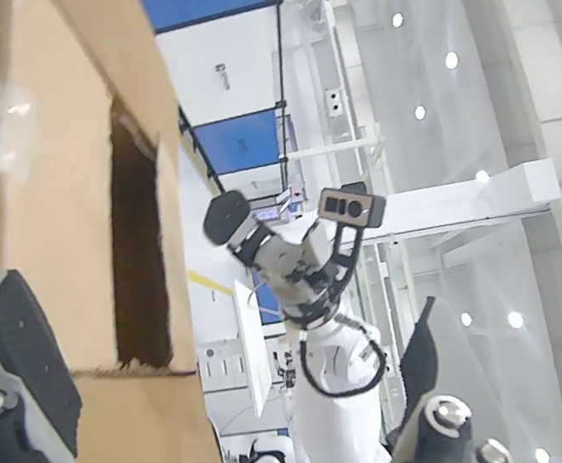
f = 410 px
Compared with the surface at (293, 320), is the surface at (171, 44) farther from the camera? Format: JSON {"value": true}
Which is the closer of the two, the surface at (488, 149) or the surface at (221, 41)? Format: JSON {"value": "surface at (221, 41)"}
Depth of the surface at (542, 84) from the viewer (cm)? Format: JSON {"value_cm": 723}
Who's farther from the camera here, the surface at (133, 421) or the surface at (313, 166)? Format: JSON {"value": "surface at (313, 166)"}
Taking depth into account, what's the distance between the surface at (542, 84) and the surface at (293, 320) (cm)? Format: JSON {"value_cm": 836}
